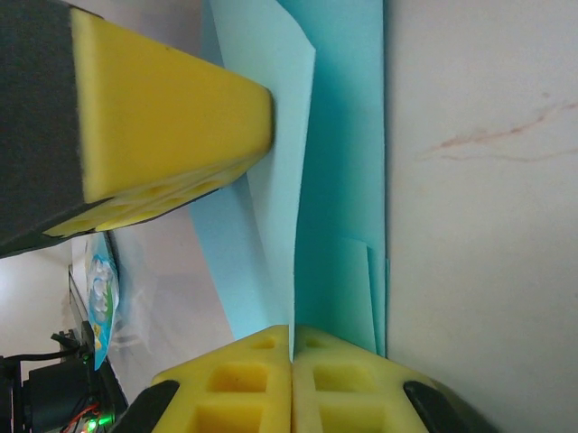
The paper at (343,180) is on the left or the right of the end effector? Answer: Right
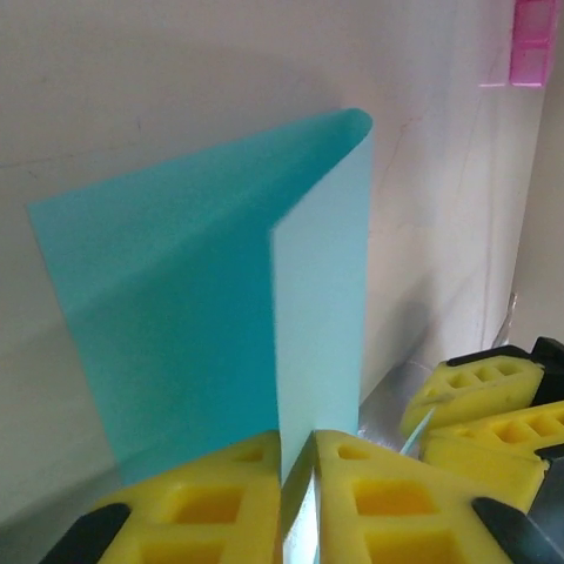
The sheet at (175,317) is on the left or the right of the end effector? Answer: Left
